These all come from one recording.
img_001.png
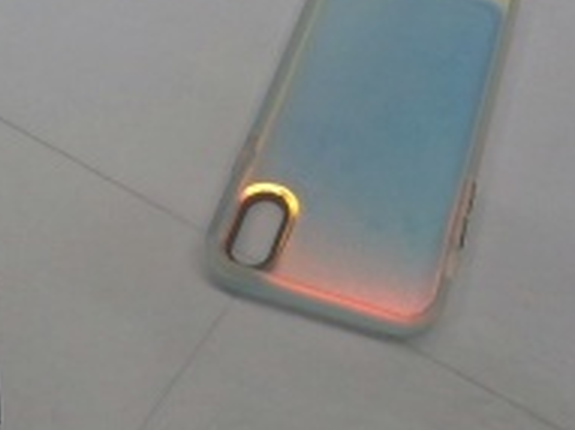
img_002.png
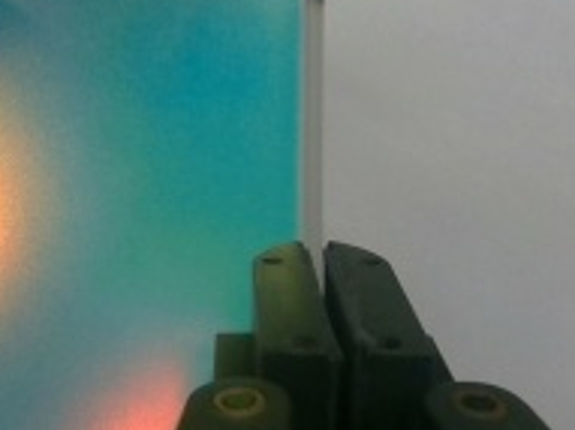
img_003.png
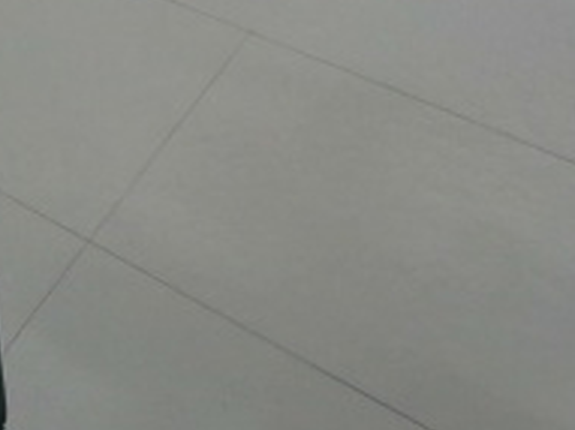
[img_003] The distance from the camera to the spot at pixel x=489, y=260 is 0.189m.
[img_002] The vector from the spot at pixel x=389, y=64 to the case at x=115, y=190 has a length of 0.264m.
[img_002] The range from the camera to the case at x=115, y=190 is 0.101m.
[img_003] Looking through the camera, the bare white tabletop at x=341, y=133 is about 0.212m away.
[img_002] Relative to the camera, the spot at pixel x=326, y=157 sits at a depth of 0.303m.
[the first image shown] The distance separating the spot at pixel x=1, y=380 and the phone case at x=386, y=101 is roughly 0.161m.
